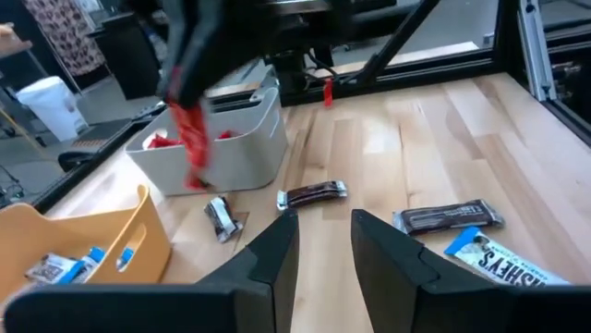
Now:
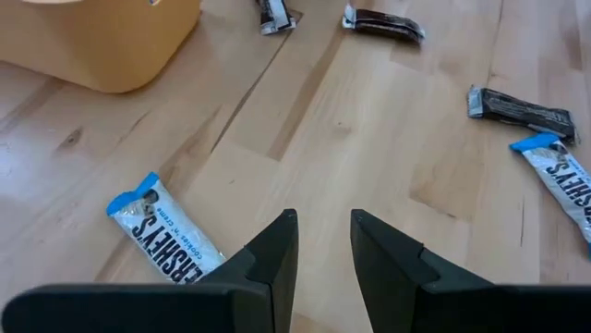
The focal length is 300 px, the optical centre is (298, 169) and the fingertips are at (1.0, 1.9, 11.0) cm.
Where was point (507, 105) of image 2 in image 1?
[426, 218]
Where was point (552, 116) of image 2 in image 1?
[467, 210]
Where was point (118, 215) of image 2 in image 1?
out of view
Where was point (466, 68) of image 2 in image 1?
[387, 199]
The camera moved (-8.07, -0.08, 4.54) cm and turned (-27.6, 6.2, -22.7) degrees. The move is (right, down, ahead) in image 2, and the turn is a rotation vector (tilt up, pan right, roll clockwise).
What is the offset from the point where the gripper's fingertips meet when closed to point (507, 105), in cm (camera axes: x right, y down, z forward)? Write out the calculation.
Match in image 1: (426, 218)
Lens distortion: small
Corrected for the turn = (426, 218) rotated by (27.6, -6.2, 22.7) degrees = (390, 114)
Disparity in x = 390 − 507 = -117 px
Pixels from centre = 390 − 298 = 92 px
Depth = (focal length × move right − pixels from centre × move ahead) ÷ disparity = (300 × (-8.07) − 92 × 4.54) ÷ (-117) = (-2421 − 417.68) ÷ (-117) = -2838.68 ÷ (-117) = 24.3 cm
Right of the camera ≈ 17.2 cm
Down from the camera ≈ -5.2 cm
Offset = (right, down, depth) − fingertips = (17.2, -5.2, 24.3) − (1.0, 1.9, 11.0) = (16.2, -7.1, 13.3) cm
Between the fingers? no
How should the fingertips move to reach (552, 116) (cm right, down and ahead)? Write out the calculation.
Match in image 1: (467, 210)
Lens distortion: small
Corrected for the turn = (467, 210) rotated by (27.6, -6.2, 22.7) degrees = (428, 122)
Disparity in x = 428 − 552 = -124 px
Pixels from centre = 428 − 298 = 130 px
Depth = (focal length × move right − pixels from centre × move ahead) ÷ disparity = (300 × (-8.07) − 130 × 4.54) ÷ (-124) = (-2421 − 590.2) ÷ (-124) = -3011.2 ÷ (-124) = 24.3 cm
Right of the camera ≈ 20.9 cm
Down from the camera ≈ -4.3 cm
Offset = (right, down, depth) − fingertips = (20.9, -4.3, 24.3) − (1.0, 1.9, 11.0) = (19.9, -6.2, 13.3) cm
Between the fingers? no
